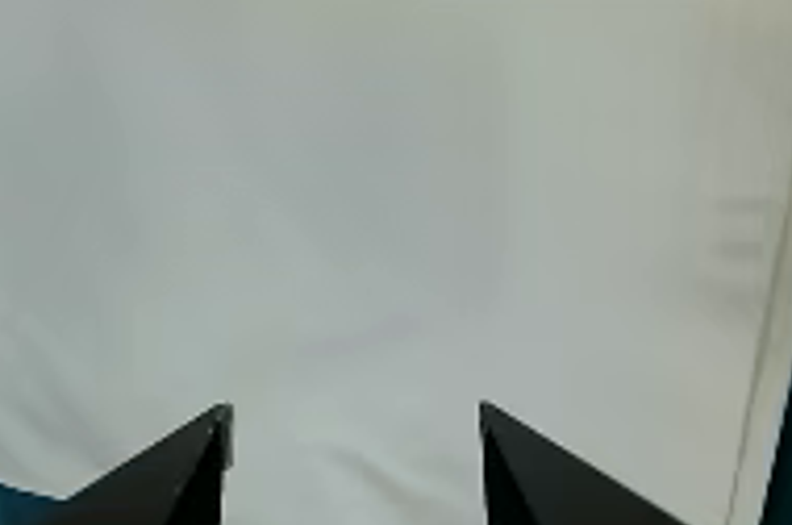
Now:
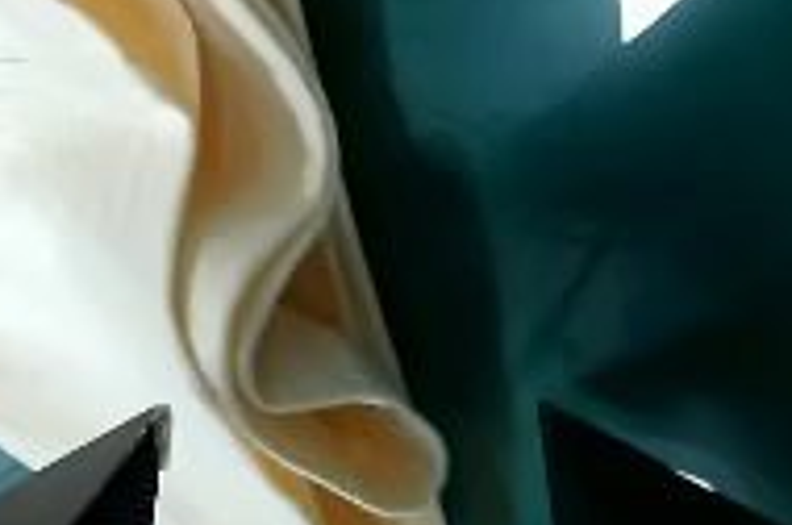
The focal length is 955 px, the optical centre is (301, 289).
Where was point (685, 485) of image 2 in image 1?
on the gripper
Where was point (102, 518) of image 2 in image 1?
on the gripper
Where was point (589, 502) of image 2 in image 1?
on the gripper
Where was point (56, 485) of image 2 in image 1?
on the gripper
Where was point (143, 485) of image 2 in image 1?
on the gripper
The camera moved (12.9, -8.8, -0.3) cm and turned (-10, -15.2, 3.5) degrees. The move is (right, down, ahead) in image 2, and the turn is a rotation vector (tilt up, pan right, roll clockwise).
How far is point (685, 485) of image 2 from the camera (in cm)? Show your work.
Match in image 1: it moves with the camera, so can't triangulate
Depth by eye ≈ 13.4 cm
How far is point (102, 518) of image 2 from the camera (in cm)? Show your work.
Match in image 1: it moves with the camera, so can't triangulate
Depth by eye ≈ 13.4 cm
